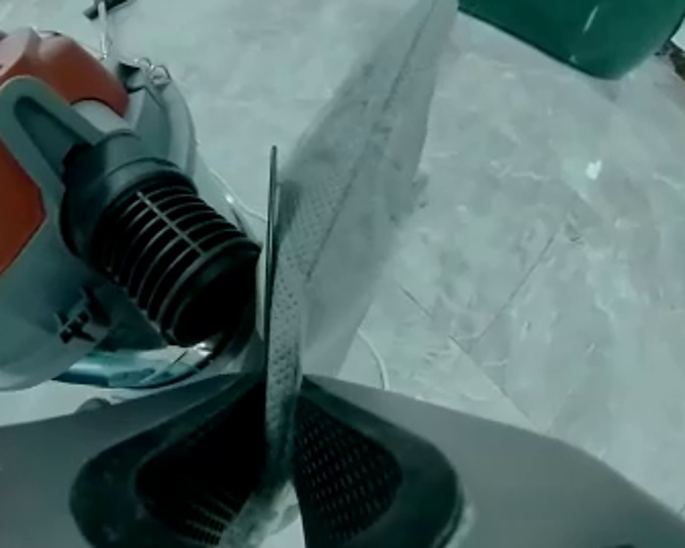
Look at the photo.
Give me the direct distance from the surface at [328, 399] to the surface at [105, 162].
11.9 centimetres.
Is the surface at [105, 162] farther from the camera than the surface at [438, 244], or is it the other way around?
The surface at [438, 244].
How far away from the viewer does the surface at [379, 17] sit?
75.0 centimetres.
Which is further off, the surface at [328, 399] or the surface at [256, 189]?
The surface at [256, 189].
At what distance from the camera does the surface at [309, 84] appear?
64.5 centimetres.
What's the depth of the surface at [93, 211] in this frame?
8.7 centimetres.
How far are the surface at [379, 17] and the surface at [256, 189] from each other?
69.5 centimetres.
